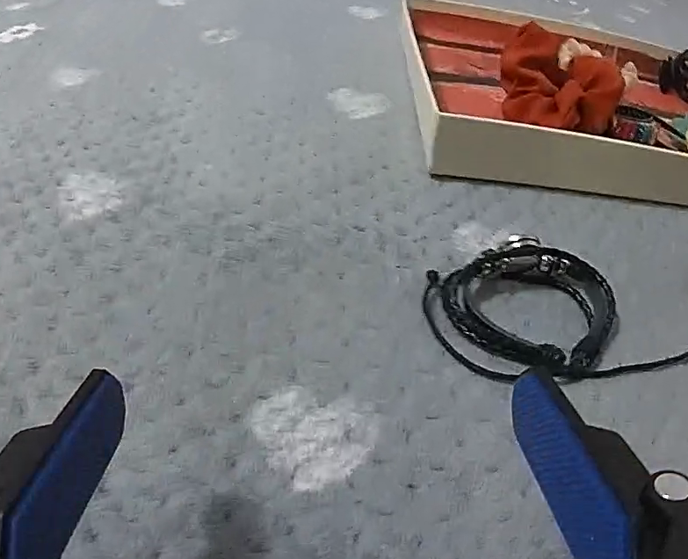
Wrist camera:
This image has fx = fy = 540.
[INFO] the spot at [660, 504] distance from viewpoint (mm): 67
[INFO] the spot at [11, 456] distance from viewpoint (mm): 75
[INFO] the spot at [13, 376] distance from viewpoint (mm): 157
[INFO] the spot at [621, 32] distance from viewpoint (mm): 580
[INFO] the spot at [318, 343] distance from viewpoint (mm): 189
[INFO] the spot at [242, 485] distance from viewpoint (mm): 146
